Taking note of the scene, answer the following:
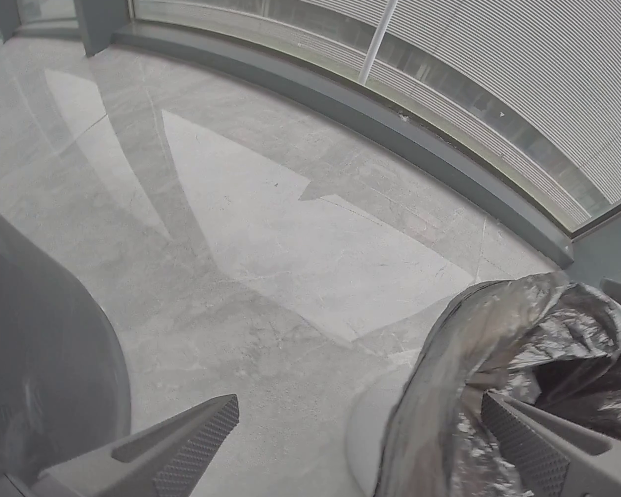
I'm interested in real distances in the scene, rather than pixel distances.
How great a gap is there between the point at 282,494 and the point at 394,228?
40.5cm

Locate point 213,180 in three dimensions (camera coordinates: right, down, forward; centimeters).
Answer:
(-15.2, -10.6, 38.9)

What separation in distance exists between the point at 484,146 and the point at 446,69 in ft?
0.619

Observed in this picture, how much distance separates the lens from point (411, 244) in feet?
1.284

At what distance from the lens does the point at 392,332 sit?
0.323 meters

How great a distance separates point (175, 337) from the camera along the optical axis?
11.14 inches

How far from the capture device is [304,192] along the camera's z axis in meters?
0.404

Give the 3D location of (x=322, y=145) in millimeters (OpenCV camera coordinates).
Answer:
(17, -190, 459)

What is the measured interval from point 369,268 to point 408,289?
0.218ft

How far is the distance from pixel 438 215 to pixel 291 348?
343mm

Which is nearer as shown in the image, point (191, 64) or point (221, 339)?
point (221, 339)

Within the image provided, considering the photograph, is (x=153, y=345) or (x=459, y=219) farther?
(x=459, y=219)

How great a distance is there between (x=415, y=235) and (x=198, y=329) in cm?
34.9

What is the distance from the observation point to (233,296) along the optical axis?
1.035 ft

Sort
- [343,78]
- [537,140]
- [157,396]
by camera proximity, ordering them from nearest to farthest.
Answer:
1. [157,396]
2. [537,140]
3. [343,78]

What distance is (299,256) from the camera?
35.3 centimetres

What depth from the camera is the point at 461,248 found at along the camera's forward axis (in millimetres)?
407

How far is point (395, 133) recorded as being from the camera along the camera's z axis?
0.463 m

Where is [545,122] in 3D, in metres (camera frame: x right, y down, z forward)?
(0.431, -0.258, 0.333)

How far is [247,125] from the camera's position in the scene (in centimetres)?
45.6

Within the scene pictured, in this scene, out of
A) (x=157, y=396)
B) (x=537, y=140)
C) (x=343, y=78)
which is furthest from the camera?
(x=343, y=78)

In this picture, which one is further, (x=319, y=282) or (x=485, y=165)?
(x=485, y=165)

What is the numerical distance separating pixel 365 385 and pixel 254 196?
1.011ft
